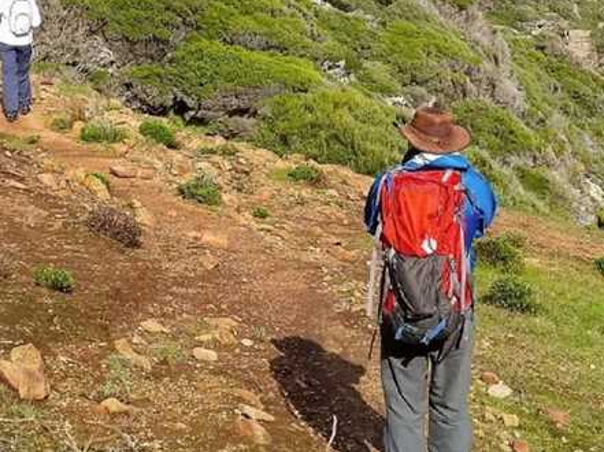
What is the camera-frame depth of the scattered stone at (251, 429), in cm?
502.0
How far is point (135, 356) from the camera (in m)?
5.633
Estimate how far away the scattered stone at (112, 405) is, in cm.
494.1
